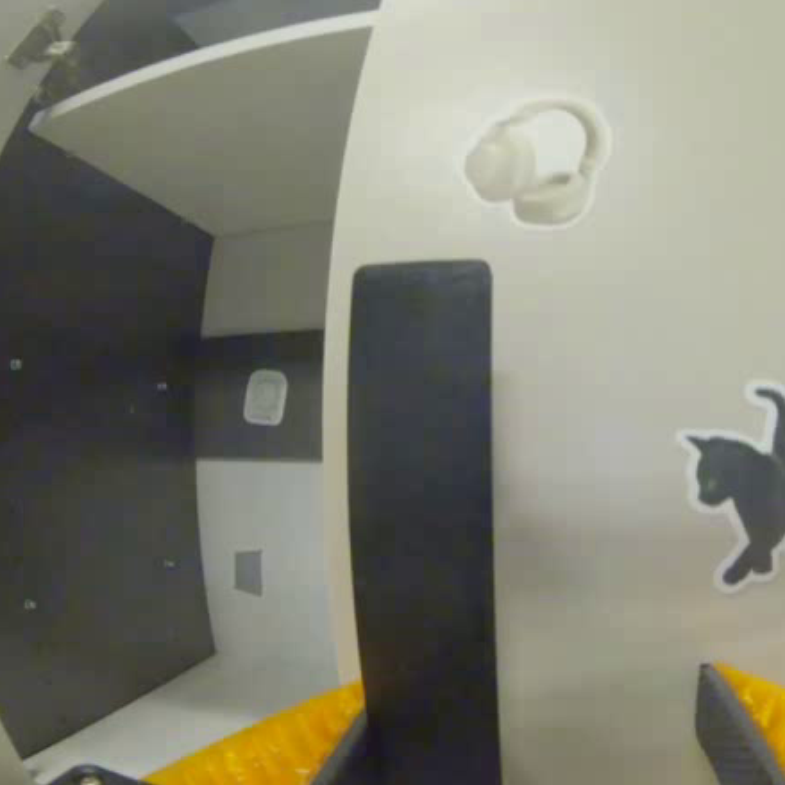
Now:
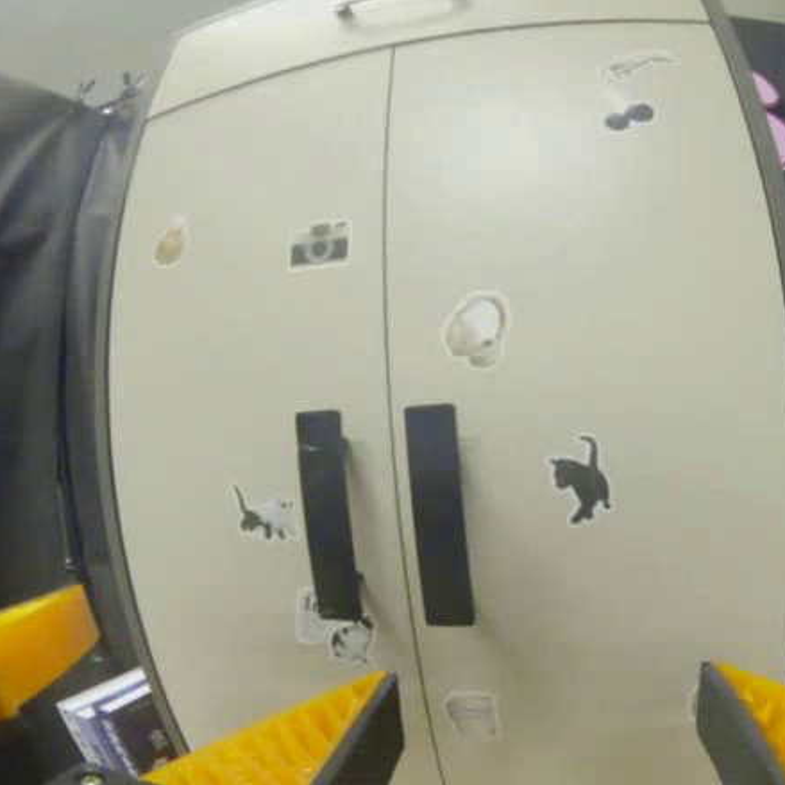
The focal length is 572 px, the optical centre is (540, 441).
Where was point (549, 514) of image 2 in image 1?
[679, 555]
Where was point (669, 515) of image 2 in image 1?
out of view
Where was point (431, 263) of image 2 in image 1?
[460, 58]
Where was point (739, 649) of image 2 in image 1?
out of view
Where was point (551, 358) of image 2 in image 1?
[695, 221]
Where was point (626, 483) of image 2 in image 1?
out of view
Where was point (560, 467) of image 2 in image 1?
[711, 450]
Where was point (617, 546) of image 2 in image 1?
out of view
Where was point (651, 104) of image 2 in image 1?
out of view
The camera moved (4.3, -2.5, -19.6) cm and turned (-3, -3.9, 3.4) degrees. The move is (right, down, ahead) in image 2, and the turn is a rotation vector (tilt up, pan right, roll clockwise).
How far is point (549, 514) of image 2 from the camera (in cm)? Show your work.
In image 1: (679, 555)
Lens distortion: too large to triangulate
Depth by eye ≈ 34.0 cm
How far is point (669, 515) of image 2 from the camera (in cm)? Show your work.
In image 1: out of view, so can't triangulate
Depth by eye ≈ 33.3 cm
